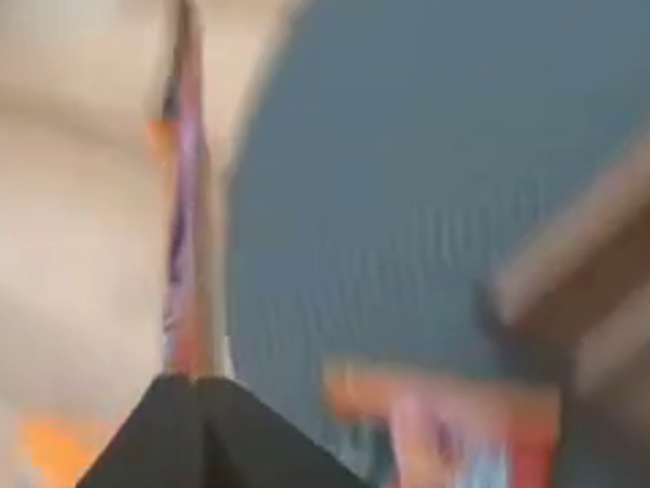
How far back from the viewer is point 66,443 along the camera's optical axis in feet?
1.182

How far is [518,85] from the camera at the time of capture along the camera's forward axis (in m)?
0.339

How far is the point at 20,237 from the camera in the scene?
0.406 metres

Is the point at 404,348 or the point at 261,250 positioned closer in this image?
the point at 404,348

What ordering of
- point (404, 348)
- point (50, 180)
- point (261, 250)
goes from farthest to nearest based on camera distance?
point (50, 180) → point (261, 250) → point (404, 348)

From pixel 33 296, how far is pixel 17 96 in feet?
0.371

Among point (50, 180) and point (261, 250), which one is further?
point (50, 180)

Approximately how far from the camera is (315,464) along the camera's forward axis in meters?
0.081

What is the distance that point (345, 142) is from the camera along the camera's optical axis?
35.7 centimetres

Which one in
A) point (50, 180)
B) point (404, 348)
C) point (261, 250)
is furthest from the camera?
point (50, 180)

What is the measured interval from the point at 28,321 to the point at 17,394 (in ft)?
0.112

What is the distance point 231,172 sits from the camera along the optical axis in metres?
0.372

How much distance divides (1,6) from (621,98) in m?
0.315

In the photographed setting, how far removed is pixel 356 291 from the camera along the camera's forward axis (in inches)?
13.23

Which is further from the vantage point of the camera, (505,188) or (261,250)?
(261,250)

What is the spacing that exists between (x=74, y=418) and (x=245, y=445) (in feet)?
0.991

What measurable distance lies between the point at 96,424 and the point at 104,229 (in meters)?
0.088

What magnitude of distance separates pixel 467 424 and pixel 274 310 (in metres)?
0.083

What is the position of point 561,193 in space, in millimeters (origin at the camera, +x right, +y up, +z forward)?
(76, 16, 321)

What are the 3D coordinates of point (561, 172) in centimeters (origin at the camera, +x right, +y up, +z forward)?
(7.6, 2.4, 32.4)

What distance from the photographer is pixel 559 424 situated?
0.296 metres

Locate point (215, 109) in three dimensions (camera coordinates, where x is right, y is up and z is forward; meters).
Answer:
(-0.049, 0.059, 0.386)

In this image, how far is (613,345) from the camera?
29.3 cm
